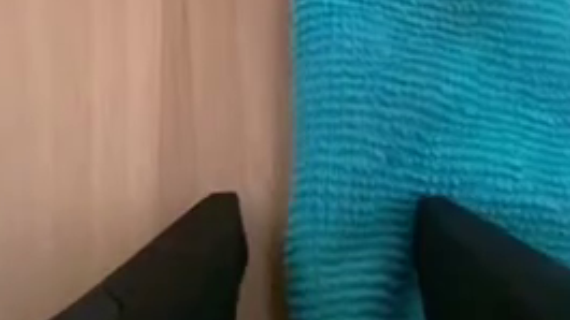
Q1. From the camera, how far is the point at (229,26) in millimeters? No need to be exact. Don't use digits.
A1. one hundred eight millimetres

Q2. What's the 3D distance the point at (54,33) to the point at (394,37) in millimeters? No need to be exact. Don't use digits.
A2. fifty-two millimetres

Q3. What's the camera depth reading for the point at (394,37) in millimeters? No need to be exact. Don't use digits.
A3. one hundred ten millimetres

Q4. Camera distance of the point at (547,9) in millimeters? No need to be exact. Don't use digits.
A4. one hundred seventeen millimetres

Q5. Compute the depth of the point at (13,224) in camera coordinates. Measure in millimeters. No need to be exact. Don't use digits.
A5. ninety-eight millimetres

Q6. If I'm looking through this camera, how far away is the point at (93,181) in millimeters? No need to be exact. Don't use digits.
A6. one hundred one millimetres

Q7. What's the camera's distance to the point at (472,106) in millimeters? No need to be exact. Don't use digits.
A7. one hundred twelve millimetres

